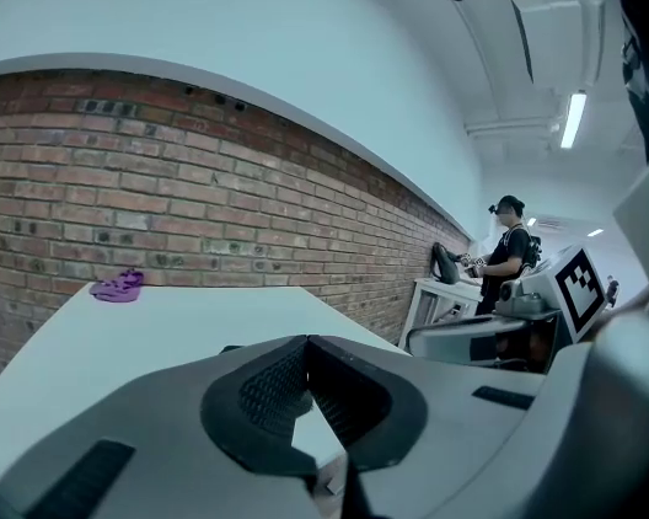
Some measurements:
- What distance separates the surface at (357, 306) from the surface at (140, 199)? No need to be exact.
- 1.19 meters
- Where in the image do you see the red brick wall, and how far from the camera (in metres)?
- (157, 204), 0.43 meters
